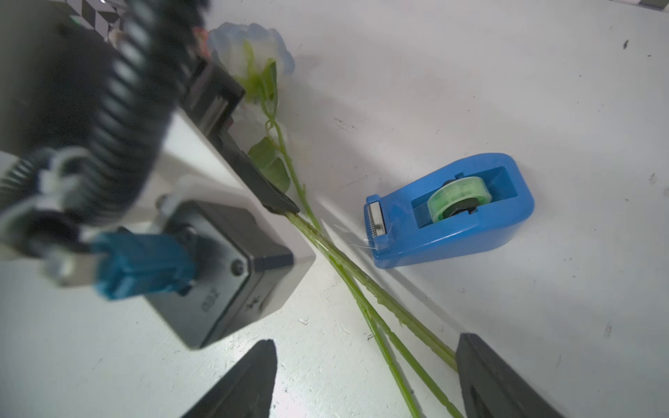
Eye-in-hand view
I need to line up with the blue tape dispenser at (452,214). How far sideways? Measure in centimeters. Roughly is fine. right 8 cm
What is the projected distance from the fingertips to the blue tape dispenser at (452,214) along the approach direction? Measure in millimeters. about 90 mm
